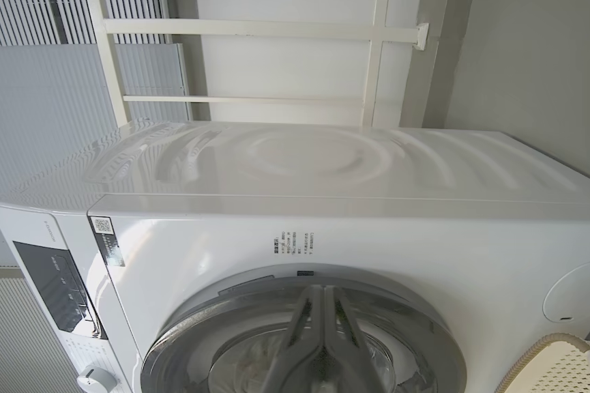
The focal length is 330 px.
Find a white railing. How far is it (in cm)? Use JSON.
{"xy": [376, 32], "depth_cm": 94.5}
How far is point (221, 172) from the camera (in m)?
0.42
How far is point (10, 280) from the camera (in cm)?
120.9
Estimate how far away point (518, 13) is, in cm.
67.0
